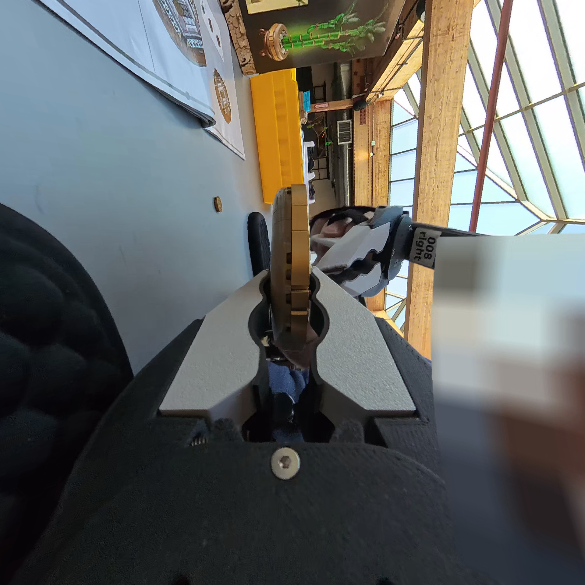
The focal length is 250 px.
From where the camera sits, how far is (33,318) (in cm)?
6.1

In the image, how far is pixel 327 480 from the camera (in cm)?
4.8

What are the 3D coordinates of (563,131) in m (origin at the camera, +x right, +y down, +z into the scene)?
(4.640, -2.759, 4.197)

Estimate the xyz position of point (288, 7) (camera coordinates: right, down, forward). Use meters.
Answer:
(-0.005, -0.401, 0.345)

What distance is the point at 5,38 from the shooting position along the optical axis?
0.076 metres

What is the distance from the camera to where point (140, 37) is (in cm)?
14.1

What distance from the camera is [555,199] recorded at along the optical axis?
16.200 feet

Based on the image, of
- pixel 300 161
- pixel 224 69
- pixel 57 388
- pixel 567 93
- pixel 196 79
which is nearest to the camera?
pixel 57 388

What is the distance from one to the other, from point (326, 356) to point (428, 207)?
5.056 meters

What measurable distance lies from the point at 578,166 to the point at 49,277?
6.954 meters

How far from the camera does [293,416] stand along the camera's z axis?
0.246 m

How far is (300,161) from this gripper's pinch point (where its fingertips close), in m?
0.524

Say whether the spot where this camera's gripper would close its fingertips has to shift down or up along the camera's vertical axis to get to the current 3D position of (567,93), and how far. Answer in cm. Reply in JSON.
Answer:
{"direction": "up", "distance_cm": 305.1}

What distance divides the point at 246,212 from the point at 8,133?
340mm

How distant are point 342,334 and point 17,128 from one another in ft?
0.408

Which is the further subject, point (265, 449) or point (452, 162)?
point (452, 162)

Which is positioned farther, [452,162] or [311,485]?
[452,162]

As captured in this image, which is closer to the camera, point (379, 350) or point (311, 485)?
point (311, 485)

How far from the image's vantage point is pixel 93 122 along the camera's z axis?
0.107m

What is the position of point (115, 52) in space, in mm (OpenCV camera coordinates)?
(-88, -120, 123)

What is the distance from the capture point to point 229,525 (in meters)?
0.042

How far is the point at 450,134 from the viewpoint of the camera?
153.64 inches

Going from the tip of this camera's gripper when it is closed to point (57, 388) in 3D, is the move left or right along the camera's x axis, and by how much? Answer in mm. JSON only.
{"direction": "left", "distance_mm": 62}

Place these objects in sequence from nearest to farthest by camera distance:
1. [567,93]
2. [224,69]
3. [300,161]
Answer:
[224,69]
[300,161]
[567,93]

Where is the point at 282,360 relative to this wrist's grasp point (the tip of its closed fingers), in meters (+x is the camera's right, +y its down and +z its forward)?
(-0.014, 0.113, 0.201)

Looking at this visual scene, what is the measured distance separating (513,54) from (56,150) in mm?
6999

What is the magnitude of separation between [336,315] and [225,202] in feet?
0.815
